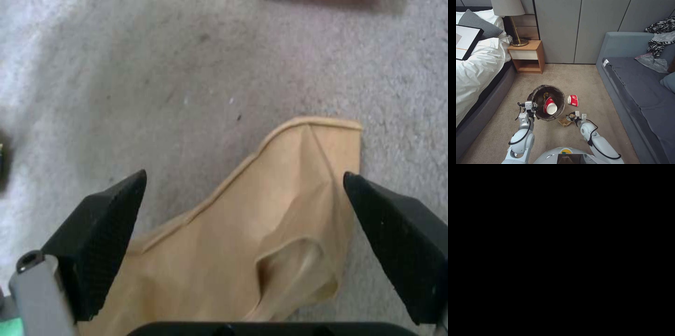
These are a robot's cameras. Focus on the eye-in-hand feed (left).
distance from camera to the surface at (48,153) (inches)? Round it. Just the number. 9
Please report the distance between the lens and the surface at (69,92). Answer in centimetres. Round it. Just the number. 24
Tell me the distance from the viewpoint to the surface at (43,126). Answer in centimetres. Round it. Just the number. 23
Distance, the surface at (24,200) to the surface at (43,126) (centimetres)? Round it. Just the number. 6
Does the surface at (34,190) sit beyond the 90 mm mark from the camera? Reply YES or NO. YES
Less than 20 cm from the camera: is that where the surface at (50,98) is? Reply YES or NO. NO
